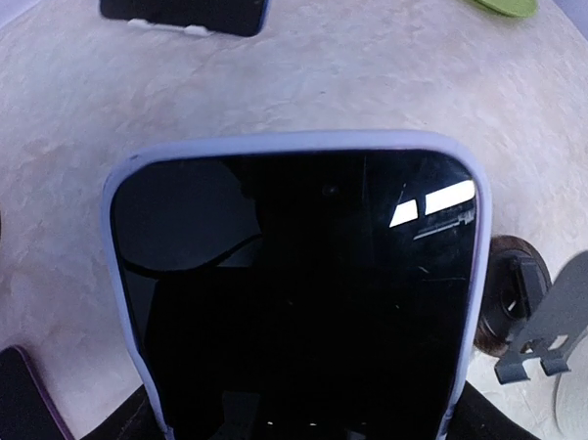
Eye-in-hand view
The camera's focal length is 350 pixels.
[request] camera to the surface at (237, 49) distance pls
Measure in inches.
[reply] Its depth is about 10.1in.
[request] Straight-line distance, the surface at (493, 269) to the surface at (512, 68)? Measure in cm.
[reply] Approximately 21.6cm.
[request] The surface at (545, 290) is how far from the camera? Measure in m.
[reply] I'd say 0.209m.
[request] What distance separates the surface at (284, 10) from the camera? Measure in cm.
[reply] I'd estimate 27.0cm.
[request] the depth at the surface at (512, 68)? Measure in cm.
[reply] 28.1cm or so.
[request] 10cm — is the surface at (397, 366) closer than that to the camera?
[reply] Yep.
